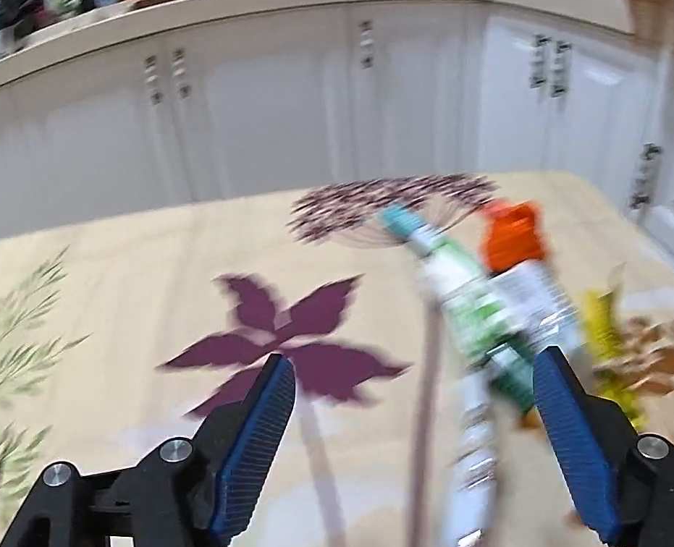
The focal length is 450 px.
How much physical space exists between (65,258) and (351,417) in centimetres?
30.1

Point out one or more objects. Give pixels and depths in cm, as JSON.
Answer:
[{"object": "white-green tube", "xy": [464, 342], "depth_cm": 21.9}, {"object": "table", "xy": [46, 342], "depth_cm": 26.5}, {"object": "yellow wrapper", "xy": [604, 342], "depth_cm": 19.0}, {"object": "orange-capped bottle", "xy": [522, 270], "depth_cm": 24.7}]

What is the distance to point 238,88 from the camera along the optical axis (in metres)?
0.969

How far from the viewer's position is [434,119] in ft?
3.651

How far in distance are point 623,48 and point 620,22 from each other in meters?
0.057

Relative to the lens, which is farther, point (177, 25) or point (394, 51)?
point (394, 51)

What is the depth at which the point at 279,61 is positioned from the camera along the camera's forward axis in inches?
37.30

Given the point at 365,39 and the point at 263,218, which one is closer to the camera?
the point at 263,218

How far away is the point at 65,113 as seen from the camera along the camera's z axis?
89.4 cm

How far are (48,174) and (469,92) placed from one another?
3.768 ft

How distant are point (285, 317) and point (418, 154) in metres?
1.006

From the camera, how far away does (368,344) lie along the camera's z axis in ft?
0.796

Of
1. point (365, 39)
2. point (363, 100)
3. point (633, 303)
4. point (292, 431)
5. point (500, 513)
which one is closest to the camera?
point (500, 513)

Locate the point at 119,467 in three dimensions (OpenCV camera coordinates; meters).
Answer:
(-0.114, 0.098, 0.191)

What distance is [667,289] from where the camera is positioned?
0.770 ft

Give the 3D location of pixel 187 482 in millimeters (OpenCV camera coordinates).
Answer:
(-30, 40, 76)

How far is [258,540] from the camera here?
0.161 meters

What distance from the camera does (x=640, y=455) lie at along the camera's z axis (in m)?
0.064
